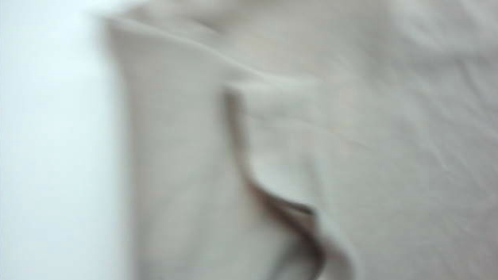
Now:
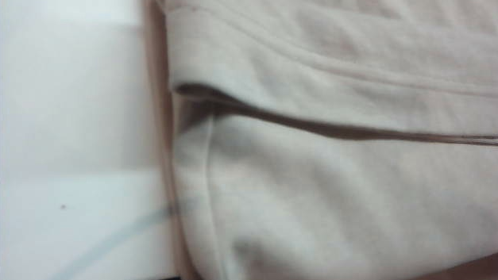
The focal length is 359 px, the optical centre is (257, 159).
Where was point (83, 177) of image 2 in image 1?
out of view
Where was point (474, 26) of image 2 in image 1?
out of view
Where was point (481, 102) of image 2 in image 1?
out of view
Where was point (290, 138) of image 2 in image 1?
out of view
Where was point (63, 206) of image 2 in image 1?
out of view
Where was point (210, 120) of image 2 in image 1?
out of view
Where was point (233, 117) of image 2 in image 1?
out of view
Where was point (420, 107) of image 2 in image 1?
out of view
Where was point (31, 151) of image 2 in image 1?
out of view
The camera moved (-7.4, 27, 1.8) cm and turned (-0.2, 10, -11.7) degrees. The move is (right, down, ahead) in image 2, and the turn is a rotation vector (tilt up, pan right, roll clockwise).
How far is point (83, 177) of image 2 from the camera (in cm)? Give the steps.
In image 1: out of view, so can't triangulate
Depth by eye ≈ 10.5 cm
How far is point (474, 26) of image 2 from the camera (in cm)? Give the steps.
In image 1: out of view, so can't triangulate
Depth by eye ≈ 18.5 cm
